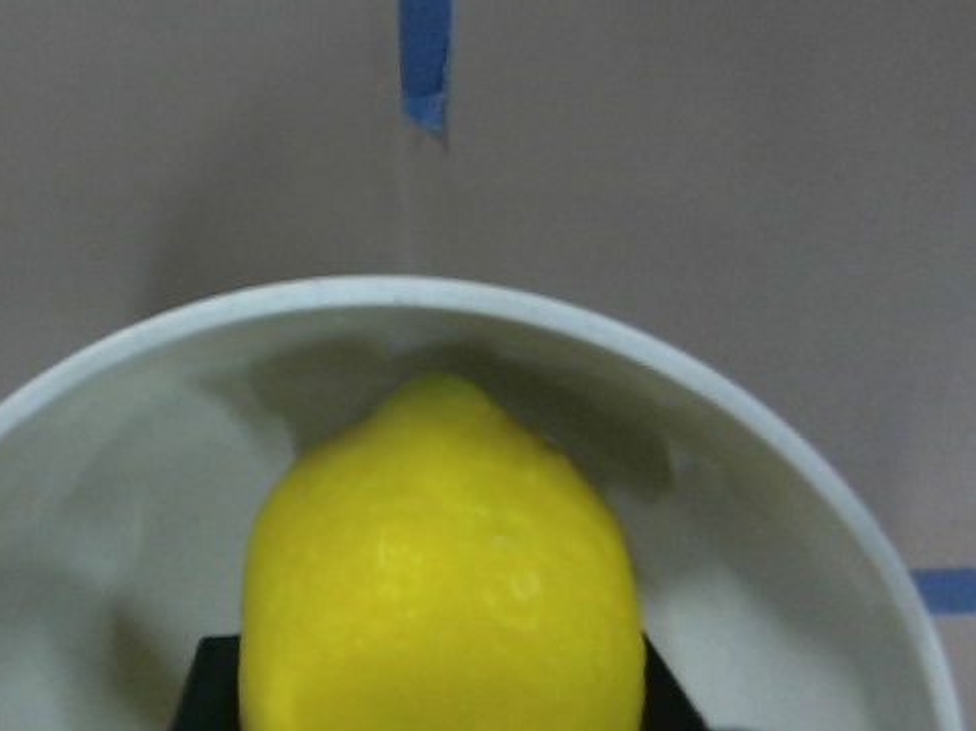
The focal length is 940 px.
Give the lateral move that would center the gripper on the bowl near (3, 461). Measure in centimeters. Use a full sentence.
The lateral offset of the bowl near (3, 461) from the gripper fingertips is 5.8 cm left.

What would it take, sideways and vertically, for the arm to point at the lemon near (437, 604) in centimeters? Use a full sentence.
To center the lemon near (437, 604) on the tool axis, the gripper moves 0.1 cm right and 2.4 cm up.

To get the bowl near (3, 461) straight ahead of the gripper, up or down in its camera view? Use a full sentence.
In the gripper's camera frame, the direction toward the bowl near (3, 461) is up.

